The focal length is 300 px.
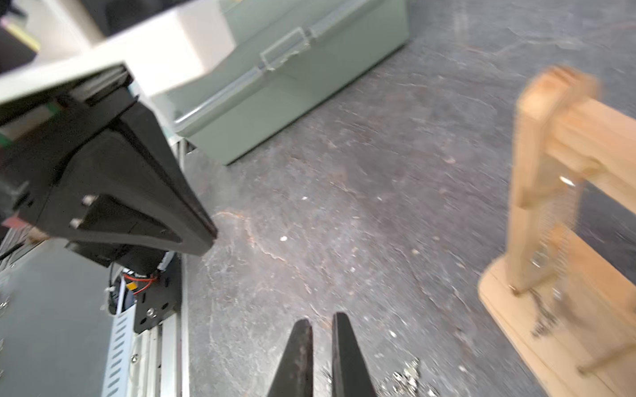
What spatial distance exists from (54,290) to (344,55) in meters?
0.660

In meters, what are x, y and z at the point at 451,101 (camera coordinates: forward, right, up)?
(0.395, 0.181, 0.124)

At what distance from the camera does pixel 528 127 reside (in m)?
0.126

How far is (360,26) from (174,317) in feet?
1.559

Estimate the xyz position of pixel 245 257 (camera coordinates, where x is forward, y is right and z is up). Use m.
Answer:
(0.409, -0.097, -0.072)

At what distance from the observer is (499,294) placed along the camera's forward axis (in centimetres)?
25.1

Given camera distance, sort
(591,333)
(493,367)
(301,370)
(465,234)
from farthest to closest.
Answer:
1. (465,234)
2. (493,367)
3. (591,333)
4. (301,370)

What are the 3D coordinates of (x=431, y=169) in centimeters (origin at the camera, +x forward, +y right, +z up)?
(35.3, 13.5, 3.3)

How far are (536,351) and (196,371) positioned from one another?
328 millimetres

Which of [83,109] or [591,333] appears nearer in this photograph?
[83,109]

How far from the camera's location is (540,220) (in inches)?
6.59

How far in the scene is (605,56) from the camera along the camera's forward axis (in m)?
0.330

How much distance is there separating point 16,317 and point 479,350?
0.769 m

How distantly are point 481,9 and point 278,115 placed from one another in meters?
0.379

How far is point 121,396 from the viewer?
0.373 m

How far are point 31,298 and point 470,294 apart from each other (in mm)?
758

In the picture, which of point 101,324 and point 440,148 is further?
point 101,324

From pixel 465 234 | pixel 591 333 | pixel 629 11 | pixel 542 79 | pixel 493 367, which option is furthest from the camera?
pixel 629 11

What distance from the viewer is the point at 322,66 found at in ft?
1.547

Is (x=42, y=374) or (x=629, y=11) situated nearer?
(x=629, y=11)

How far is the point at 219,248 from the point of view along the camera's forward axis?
1.448 ft

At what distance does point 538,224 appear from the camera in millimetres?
169

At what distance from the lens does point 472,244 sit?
0.949ft
